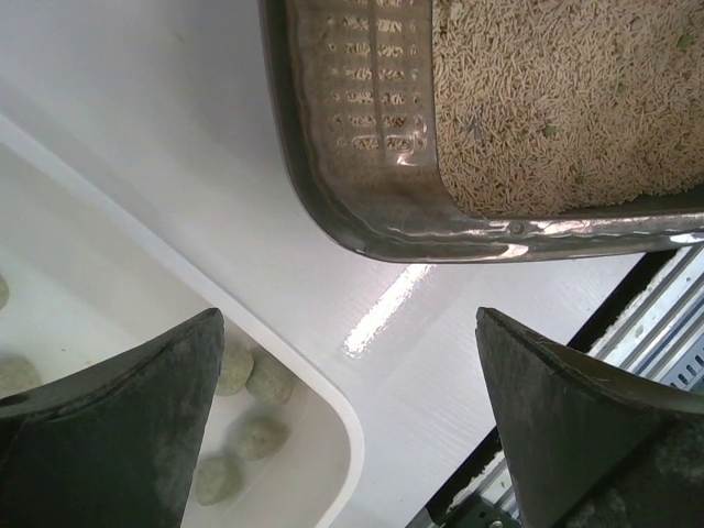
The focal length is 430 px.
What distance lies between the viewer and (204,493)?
298 mm

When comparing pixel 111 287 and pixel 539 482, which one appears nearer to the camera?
pixel 539 482

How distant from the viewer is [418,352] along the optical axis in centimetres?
31.7

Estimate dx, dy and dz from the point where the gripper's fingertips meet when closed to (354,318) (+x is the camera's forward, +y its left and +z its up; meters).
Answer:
(0.147, -0.002, -0.018)

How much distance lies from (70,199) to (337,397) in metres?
0.178

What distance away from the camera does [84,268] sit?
0.793 ft

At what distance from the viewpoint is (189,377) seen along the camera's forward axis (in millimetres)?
118

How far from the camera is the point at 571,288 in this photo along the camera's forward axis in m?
0.337

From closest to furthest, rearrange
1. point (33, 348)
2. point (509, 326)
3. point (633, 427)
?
point (633, 427)
point (509, 326)
point (33, 348)

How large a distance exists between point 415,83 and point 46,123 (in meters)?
0.188

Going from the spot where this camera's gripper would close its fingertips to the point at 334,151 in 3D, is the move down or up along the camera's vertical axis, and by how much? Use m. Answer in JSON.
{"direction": "up", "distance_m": 0.069}

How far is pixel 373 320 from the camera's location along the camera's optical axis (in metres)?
0.301

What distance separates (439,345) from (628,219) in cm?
15.3

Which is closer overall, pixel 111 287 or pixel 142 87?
pixel 142 87

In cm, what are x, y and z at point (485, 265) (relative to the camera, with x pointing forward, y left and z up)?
(31.2, -9.5, -0.1)

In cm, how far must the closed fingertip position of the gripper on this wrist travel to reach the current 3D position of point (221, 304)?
6.8

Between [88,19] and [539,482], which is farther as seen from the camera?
[88,19]

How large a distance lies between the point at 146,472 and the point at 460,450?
0.312 meters

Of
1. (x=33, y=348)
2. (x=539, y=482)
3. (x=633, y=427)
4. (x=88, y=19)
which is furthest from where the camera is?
(x=33, y=348)

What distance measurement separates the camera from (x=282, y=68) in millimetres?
185

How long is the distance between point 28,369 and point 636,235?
344mm

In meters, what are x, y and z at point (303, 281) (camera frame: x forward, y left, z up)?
(0.280, 0.034, -0.011)

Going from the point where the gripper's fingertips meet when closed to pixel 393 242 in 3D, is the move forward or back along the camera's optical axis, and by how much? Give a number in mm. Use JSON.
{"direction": "forward", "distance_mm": 69}

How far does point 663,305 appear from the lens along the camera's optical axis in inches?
14.37

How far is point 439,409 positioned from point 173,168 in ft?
0.845

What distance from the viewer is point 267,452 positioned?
287 millimetres

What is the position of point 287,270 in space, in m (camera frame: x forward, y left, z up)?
(0.275, 0.043, -0.003)
